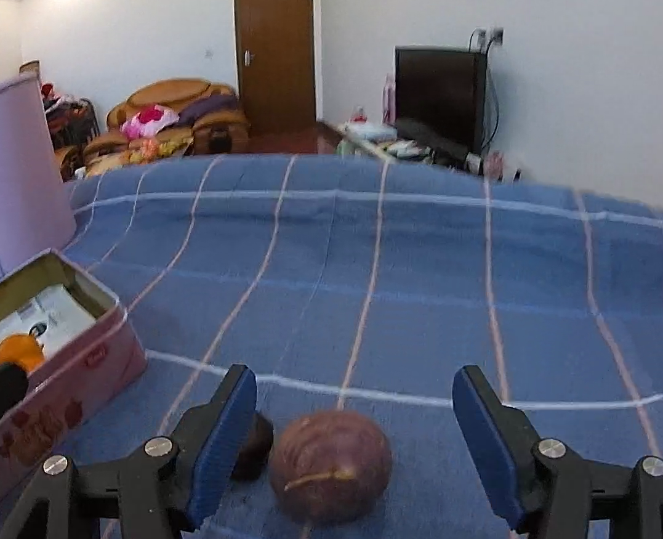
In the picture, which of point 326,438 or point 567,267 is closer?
point 326,438

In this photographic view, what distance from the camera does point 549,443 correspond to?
0.068 m

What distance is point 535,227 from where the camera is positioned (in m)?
0.272

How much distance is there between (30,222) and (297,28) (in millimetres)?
4212

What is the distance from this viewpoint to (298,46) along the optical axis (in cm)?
371.7

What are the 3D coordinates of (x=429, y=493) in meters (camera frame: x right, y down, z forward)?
(0.043, 0.101, 0.144)

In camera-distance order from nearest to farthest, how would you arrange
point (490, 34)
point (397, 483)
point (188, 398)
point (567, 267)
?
1. point (397, 483)
2. point (188, 398)
3. point (567, 267)
4. point (490, 34)

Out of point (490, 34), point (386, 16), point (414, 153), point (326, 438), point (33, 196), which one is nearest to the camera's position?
point (326, 438)

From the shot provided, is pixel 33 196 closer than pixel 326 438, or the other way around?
pixel 326 438

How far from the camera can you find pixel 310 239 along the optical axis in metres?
0.311

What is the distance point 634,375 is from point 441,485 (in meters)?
0.152

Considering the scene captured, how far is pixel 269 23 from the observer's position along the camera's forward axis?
348.7 centimetres

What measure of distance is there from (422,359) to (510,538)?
118 mm

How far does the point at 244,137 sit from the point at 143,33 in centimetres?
190.1

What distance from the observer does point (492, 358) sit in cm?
21.1

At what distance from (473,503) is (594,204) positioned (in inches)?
10.63

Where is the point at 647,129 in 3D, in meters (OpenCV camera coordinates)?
(0.892, -0.405, 0.741)

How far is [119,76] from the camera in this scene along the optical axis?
325.3 cm

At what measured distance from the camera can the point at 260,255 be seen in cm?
31.3

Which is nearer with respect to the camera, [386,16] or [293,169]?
[293,169]

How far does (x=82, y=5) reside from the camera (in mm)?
2692

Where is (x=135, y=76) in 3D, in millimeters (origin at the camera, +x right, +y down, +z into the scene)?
(-2146, -2075, 3316)

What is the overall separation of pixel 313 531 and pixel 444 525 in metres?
0.056
